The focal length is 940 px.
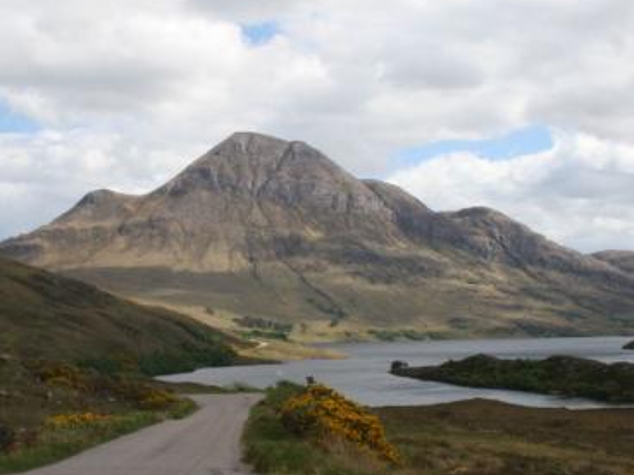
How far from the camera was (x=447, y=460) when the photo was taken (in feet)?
131

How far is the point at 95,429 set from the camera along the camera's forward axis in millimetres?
40344

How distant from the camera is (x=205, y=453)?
3429cm

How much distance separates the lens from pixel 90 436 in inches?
1497

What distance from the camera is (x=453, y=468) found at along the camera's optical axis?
1442 inches

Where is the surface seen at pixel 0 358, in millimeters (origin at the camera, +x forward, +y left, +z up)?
(61705, 21087, -8103)

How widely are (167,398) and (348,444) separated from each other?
3859 cm

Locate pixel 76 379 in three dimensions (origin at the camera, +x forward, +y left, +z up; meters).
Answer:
(71.25, 18.45, -10.91)

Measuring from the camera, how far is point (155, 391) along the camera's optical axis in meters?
76.0

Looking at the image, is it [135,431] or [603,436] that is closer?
[135,431]

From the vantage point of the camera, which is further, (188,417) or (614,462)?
(188,417)

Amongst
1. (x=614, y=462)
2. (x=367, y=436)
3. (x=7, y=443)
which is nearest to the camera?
(x=7, y=443)

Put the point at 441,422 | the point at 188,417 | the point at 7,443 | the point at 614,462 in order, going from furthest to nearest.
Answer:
the point at 441,422, the point at 188,417, the point at 614,462, the point at 7,443

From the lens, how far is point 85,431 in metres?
39.0

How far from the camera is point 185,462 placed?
3038cm

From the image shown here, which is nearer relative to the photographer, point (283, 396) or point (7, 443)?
point (7, 443)

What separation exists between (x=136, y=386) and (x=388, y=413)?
21.2m

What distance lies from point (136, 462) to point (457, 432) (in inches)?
1409

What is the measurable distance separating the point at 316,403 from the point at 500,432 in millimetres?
26881

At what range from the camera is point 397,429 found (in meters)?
60.9

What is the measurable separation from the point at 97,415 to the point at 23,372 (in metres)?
13.6

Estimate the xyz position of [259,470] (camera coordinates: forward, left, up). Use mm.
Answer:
(28031, 1731, -7004)

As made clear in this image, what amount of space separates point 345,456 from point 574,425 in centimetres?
4922
